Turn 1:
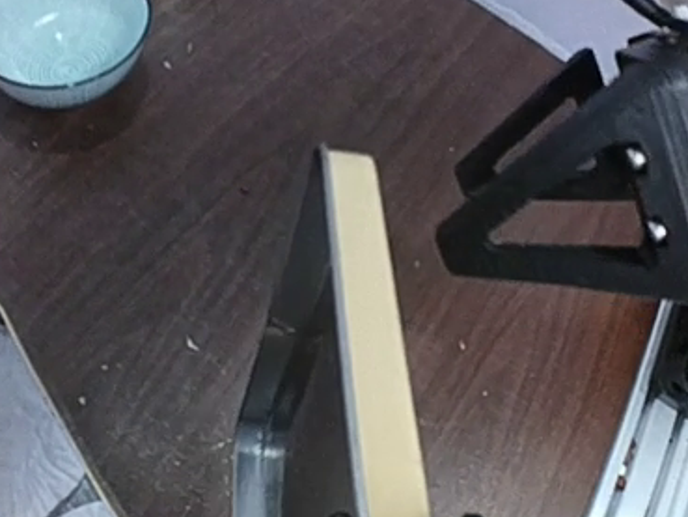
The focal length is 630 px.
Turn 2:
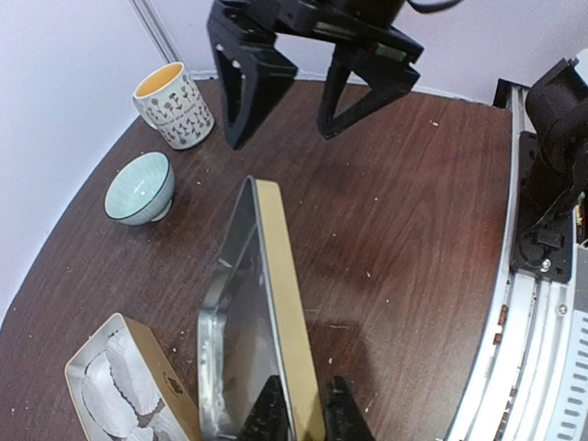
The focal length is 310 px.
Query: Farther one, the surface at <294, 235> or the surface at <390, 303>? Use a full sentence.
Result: Of the surface at <294, 235> and the surface at <390, 303>, the more remote from the camera is the surface at <294, 235>.
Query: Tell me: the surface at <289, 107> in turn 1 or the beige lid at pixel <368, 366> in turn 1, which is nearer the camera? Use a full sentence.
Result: Of the surface at <289, 107> in turn 1 and the beige lid at pixel <368, 366> in turn 1, nearest the camera position is the beige lid at pixel <368, 366> in turn 1.
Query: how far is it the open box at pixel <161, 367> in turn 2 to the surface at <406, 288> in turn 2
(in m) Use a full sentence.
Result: The distance of the open box at pixel <161, 367> in turn 2 from the surface at <406, 288> in turn 2 is about 0.250 m.
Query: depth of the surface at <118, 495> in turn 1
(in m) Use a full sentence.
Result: From the lens, the surface at <118, 495> in turn 1 is about 0.288 m away.
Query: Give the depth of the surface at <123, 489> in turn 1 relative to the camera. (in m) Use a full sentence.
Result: The surface at <123, 489> in turn 1 has a depth from the camera of 0.290 m.
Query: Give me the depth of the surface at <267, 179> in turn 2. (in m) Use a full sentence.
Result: Looking through the camera, the surface at <267, 179> in turn 2 is about 0.387 m away.
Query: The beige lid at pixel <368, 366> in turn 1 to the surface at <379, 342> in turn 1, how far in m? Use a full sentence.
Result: The 3D distance between the beige lid at pixel <368, 366> in turn 1 and the surface at <379, 342> in turn 1 comes to 0.005 m.
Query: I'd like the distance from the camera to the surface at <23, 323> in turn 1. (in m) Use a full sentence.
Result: The surface at <23, 323> in turn 1 sits 0.311 m from the camera.
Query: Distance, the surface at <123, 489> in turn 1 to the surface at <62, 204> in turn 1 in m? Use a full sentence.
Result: The surface at <123, 489> in turn 1 and the surface at <62, 204> in turn 1 sit about 0.166 m from each other.
